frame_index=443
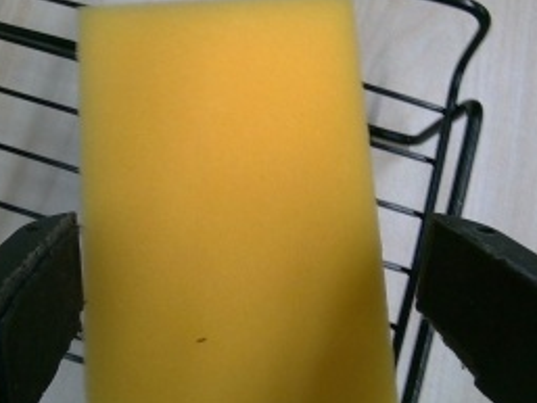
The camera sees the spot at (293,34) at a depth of 11.1 centimetres.
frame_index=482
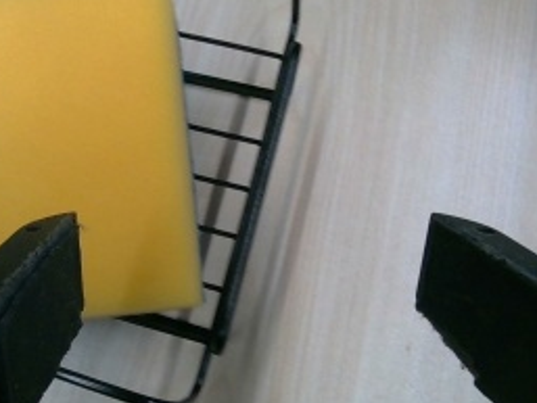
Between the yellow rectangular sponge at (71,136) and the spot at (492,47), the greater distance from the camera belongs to the spot at (492,47).
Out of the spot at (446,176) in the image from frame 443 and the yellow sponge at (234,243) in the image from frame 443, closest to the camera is the yellow sponge at (234,243) in the image from frame 443.
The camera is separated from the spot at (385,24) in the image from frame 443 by 19.1 centimetres.
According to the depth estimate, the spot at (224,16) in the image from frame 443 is 10.9 centimetres from the camera.
